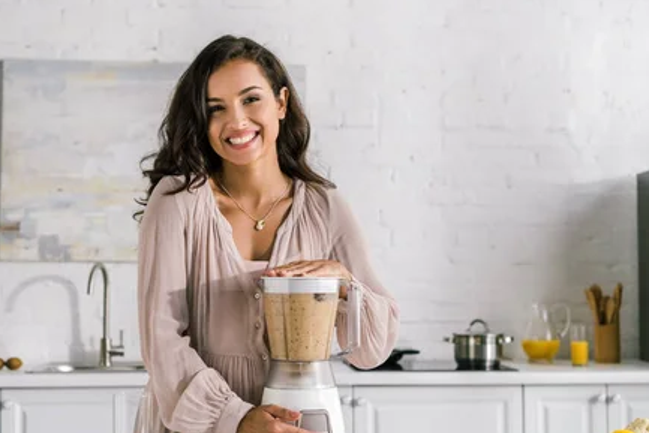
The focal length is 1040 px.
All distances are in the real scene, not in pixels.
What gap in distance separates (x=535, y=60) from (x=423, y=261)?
3.37 feet

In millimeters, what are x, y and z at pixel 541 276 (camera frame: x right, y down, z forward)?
(956, 264, 4607)

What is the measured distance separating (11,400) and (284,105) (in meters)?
1.89

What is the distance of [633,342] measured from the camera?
464cm

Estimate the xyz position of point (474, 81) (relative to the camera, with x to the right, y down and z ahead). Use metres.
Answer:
(0.66, -0.59, 4.61)

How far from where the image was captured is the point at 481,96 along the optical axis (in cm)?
461

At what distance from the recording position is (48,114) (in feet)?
14.4

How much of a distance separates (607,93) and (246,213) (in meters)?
2.73

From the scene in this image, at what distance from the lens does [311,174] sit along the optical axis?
2526 millimetres

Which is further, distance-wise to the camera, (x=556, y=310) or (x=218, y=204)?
(x=556, y=310)

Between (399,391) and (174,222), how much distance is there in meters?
1.84

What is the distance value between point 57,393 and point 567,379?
190 cm

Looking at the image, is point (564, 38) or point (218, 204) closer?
point (218, 204)

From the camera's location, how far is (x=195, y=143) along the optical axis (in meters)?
2.38

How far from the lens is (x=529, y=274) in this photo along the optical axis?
4598 millimetres

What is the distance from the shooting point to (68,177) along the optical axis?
4.39m

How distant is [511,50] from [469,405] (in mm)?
1636

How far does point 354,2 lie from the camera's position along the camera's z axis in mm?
4577

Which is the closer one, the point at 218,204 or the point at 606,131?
the point at 218,204

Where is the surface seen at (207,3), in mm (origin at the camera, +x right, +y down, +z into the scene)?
(-502, -913, 4498)

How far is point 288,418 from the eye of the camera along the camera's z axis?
6.74 feet
